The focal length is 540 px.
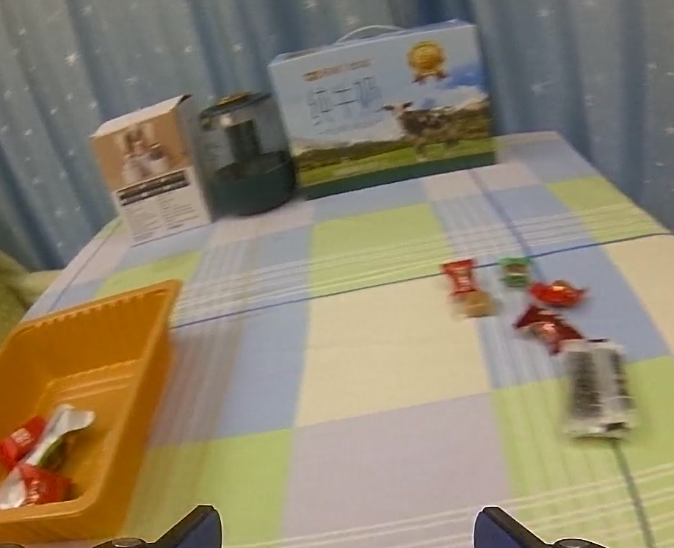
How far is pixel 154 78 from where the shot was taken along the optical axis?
1067mm

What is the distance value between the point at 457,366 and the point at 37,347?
1.401ft

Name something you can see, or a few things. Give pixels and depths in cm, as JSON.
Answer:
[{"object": "dark wrapped bar", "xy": [596, 391], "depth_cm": 32.4}]

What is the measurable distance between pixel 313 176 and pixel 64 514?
0.571 metres

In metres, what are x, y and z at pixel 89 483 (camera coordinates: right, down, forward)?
(-0.202, 0.160, 0.387)

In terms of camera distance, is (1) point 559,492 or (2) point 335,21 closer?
(1) point 559,492

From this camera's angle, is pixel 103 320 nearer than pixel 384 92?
Yes

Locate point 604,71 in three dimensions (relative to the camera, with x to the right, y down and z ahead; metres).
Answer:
(0.431, -0.356, 0.795)

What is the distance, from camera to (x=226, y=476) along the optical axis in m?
0.368

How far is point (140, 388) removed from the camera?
38.3cm

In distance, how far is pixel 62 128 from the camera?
1.238m

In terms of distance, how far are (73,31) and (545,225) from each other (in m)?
1.058

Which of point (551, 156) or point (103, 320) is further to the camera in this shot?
point (551, 156)

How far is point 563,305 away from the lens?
1.430 feet

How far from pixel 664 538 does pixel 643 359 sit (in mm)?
157

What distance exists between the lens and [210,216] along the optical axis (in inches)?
31.46

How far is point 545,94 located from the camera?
0.862 meters

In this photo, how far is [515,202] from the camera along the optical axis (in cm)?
62.9
